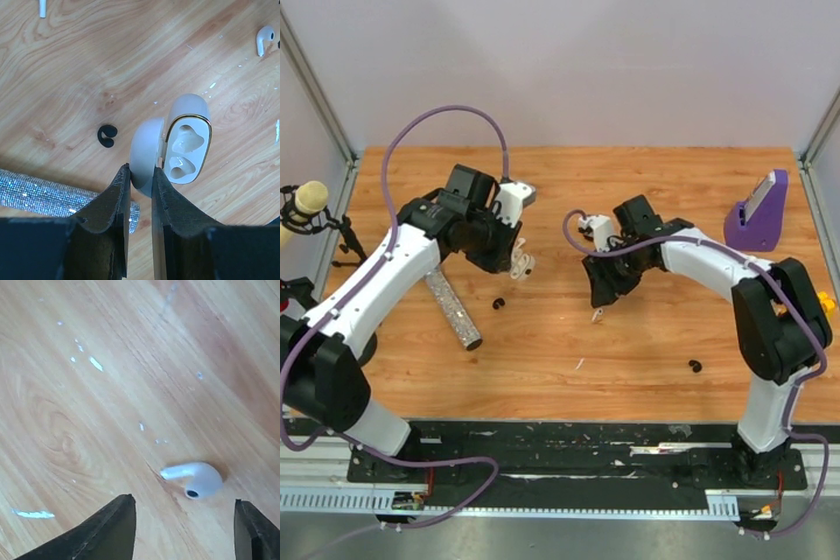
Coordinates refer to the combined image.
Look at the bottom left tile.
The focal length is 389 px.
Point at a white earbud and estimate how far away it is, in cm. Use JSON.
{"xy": [194, 479], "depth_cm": 19.1}
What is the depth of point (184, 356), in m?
0.175
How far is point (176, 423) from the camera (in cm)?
18.7
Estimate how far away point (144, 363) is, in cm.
18.3
